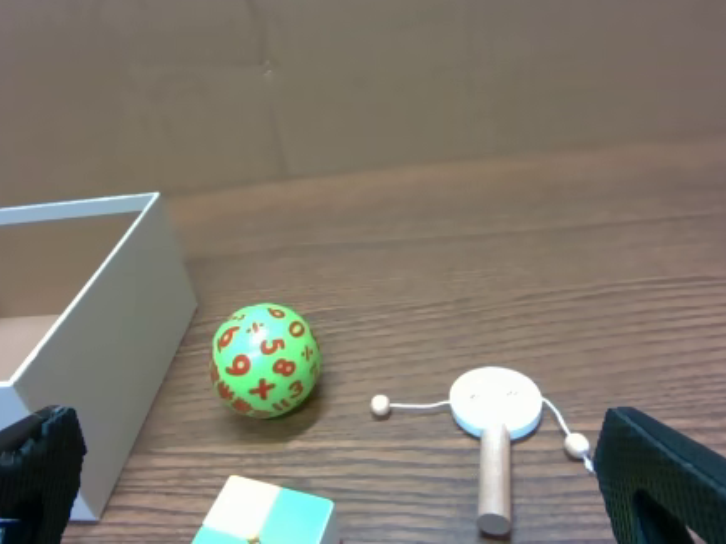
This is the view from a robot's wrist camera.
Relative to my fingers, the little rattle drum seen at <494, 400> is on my right.
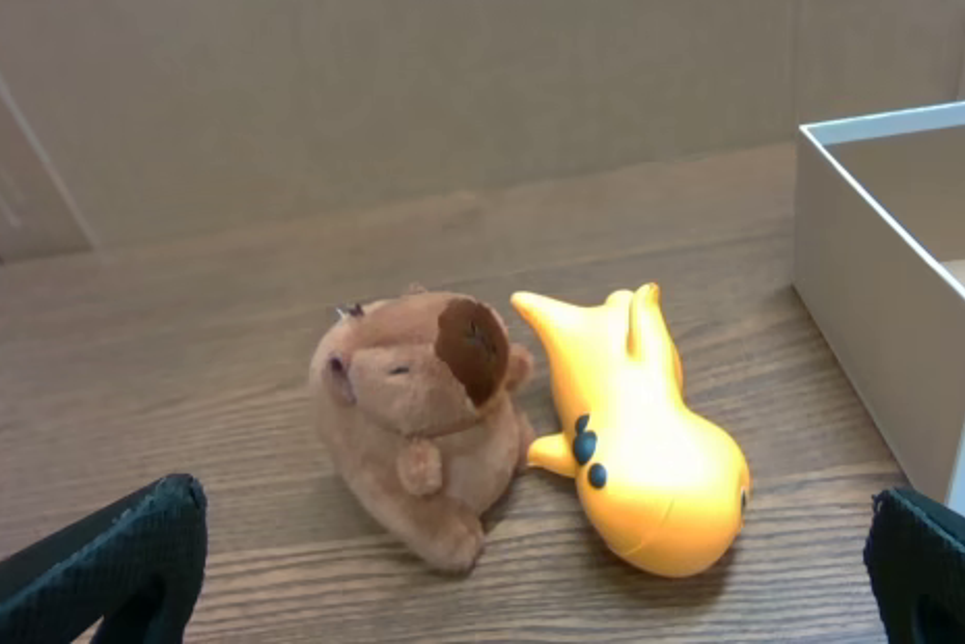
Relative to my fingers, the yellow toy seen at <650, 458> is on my right.
